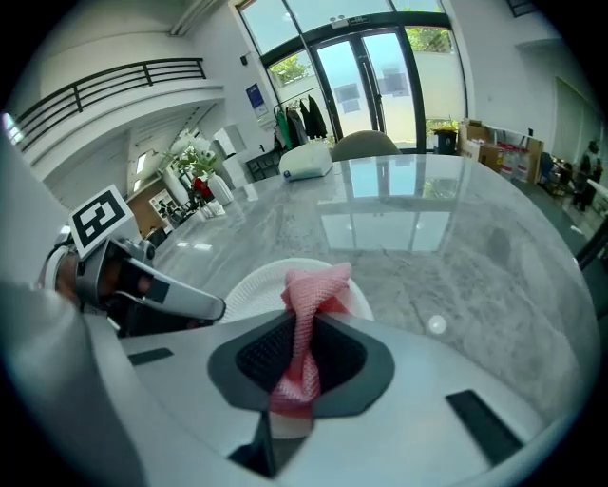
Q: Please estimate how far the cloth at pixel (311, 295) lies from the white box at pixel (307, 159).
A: Around 0.35 m
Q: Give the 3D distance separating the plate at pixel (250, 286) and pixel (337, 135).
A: Around 3.16 m
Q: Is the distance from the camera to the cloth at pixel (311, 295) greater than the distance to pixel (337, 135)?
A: No
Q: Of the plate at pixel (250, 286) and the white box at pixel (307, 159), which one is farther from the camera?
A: The white box
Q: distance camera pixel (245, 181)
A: Around 3.10 m
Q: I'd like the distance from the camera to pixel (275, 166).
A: Around 2.92 m
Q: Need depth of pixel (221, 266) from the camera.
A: Around 0.21 m
